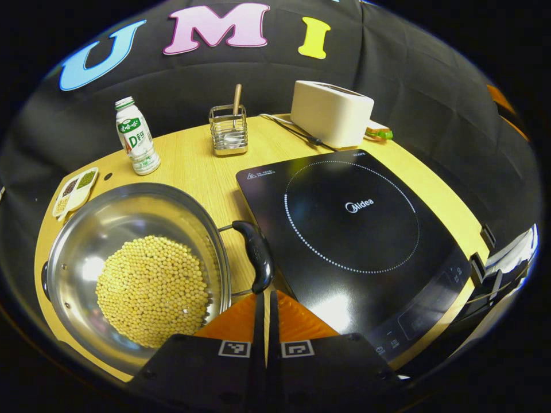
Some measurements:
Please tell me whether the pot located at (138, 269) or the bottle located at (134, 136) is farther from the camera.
the bottle
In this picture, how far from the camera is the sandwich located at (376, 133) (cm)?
about 44.6cm
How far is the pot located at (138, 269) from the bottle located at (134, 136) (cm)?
about 28.1cm
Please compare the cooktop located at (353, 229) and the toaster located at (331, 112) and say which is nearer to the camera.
the cooktop
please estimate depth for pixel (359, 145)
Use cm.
about 43.7cm
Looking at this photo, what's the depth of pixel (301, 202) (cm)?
about 22.3cm
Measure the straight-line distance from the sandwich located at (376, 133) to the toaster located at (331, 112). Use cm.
about 20.6cm
